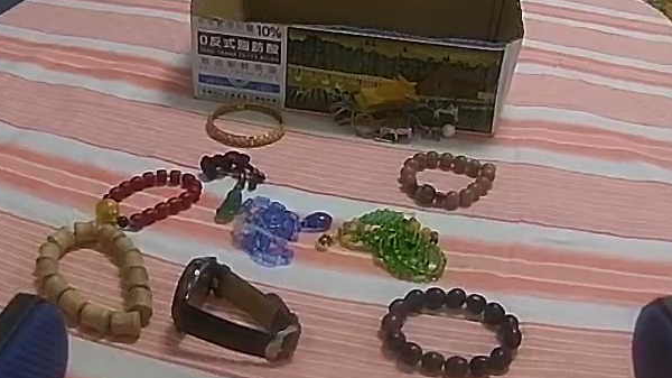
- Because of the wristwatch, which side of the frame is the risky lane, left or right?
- Left
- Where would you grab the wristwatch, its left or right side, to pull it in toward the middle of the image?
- Right
